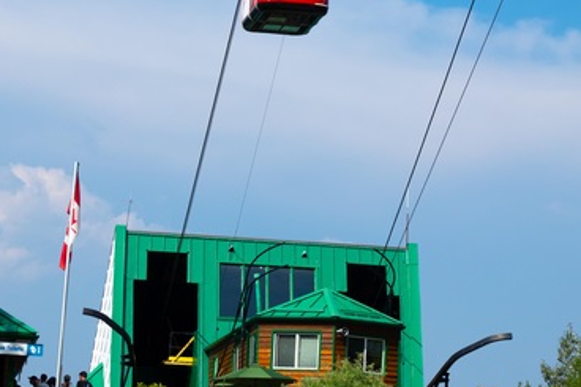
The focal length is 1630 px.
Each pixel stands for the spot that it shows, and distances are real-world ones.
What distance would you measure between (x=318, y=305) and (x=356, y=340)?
163 centimetres

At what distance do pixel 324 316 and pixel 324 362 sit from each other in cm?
138

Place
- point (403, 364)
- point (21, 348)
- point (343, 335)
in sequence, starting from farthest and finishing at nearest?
point (403, 364) → point (343, 335) → point (21, 348)

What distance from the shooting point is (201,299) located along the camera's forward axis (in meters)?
59.7

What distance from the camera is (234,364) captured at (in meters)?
52.5

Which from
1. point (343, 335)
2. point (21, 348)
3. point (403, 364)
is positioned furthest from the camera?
point (403, 364)

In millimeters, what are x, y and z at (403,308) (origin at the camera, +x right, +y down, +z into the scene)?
(4135, 4220, 59756)

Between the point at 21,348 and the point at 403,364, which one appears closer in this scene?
the point at 21,348

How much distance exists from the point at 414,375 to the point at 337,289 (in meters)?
4.28

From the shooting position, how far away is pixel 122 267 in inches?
2365

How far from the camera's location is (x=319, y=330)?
49.3 metres

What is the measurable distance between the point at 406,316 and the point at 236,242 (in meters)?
6.98

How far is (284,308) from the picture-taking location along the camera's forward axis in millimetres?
50077

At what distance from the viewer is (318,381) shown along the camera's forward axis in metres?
40.1

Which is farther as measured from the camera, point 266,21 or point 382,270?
point 382,270

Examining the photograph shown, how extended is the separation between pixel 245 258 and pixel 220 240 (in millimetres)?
1162

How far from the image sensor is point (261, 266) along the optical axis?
198ft

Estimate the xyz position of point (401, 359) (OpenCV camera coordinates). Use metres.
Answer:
(3.95, 5.88, 57.89)

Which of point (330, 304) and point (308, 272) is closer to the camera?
point (330, 304)

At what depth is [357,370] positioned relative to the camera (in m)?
39.4

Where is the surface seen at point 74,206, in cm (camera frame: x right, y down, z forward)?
(-445, 26, 3355)

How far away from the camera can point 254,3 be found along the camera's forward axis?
123 feet

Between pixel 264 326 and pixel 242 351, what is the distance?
224cm
